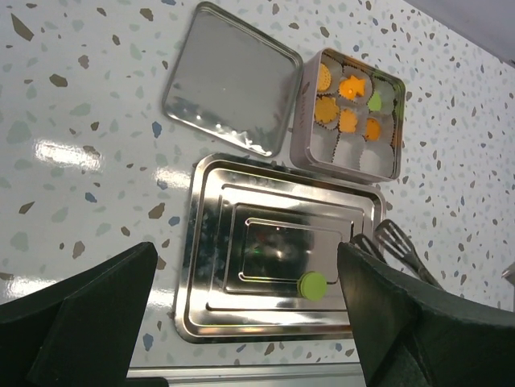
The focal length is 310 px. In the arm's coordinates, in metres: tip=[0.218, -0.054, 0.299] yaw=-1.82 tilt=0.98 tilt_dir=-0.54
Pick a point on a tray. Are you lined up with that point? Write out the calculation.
Tray: pixel (267, 225)
Spot straight below the gripper: (165, 230)
Error right in the picture ≈ 0.148 m
Error up in the picture ≈ 0.008 m
Picture right, in the arm's axes = (cos(yaw), sin(yaw)) = (cos(-1.82), sin(-1.82)) = (-0.247, -0.969)
Picture up, in the arm's axes = (-sin(yaw), cos(yaw)) = (0.969, -0.247)
Move = error right × picture right + error up × picture up = 0.148 × (-0.247, -0.969) + 0.008 × (0.969, -0.247) = (-0.029, -0.145) m
New position = tip + move = (0.218, -0.054) + (-0.029, -0.145) = (0.189, -0.199) m
Length of the move = √((-0.029)² + (-0.145)²) = 0.148 m
Lined up (within 0.02 m)? 0.148 ≥ 0.02, so no
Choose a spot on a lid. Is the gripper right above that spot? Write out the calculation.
Lid: pixel (235, 82)
Spot straight below the gripper: (165, 230)
Error right in the picture ≈ 0.094 m
Error up in the picture ≈ 0.219 m
Picture right, in the arm's axes = (cos(yaw), sin(yaw)) = (cos(-1.82), sin(-1.82)) = (-0.247, -0.969)
Picture up, in the arm's axes = (-sin(yaw), cos(yaw)) = (0.969, -0.247)
Move = error right × picture right + error up × picture up = 0.094 × (-0.247, -0.969) + 0.219 × (0.969, -0.247) = (0.189, -0.145) m
New position = tip + move = (0.218, -0.054) + (0.189, -0.145) = (0.407, -0.199) m
Length of the move = √(0.189² + (-0.145)²) = 0.238 m
Lined up (within 0.02 m)? 0.238 ≥ 0.02, so no
